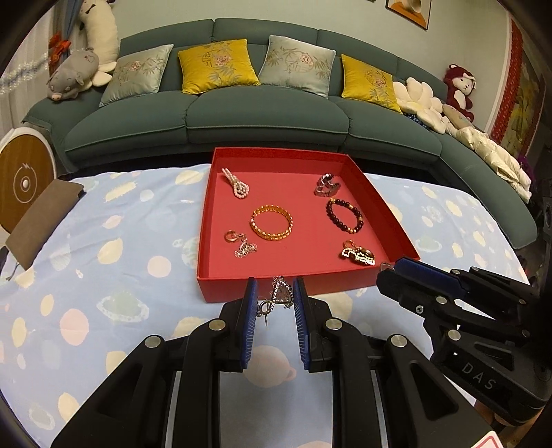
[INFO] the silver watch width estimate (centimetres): 3.9
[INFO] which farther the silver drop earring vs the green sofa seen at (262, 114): green sofa
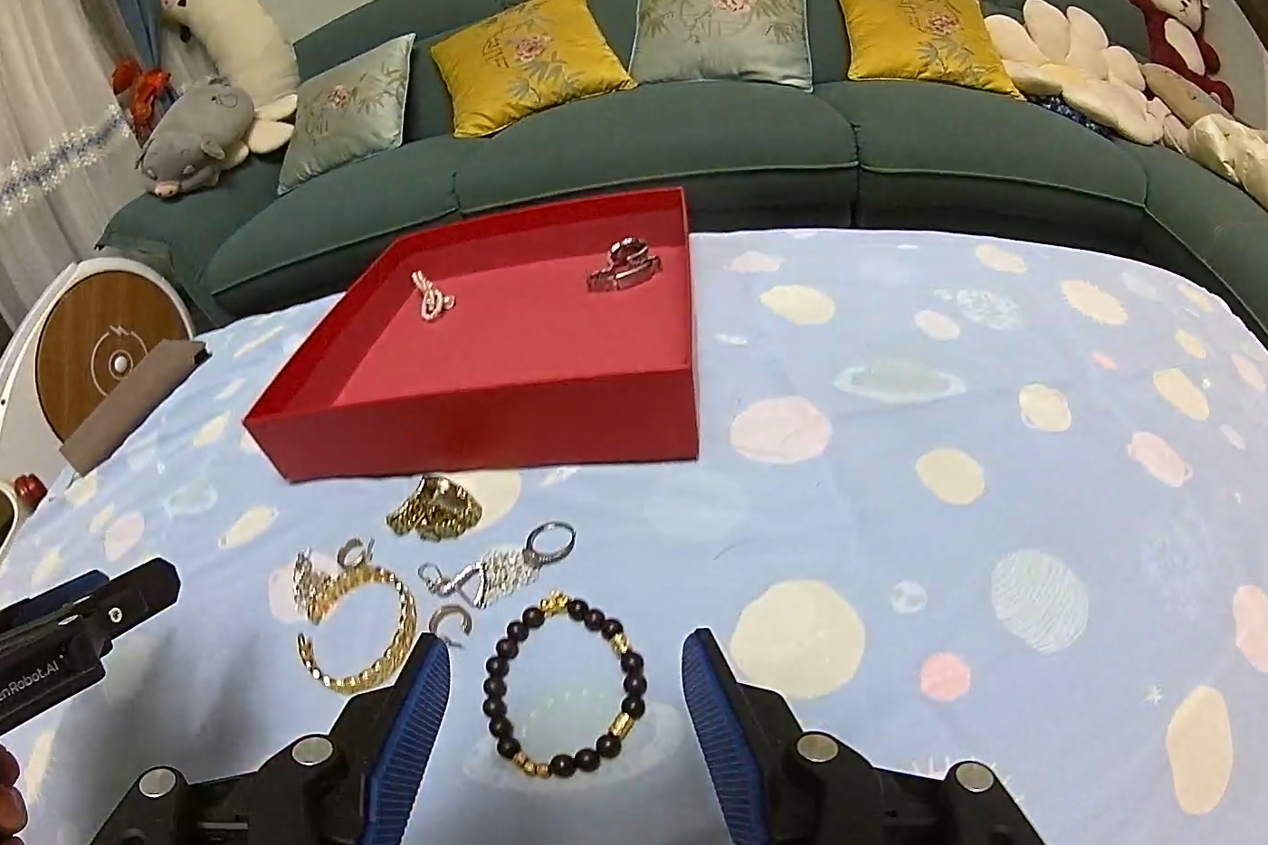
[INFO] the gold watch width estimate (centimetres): 3.1
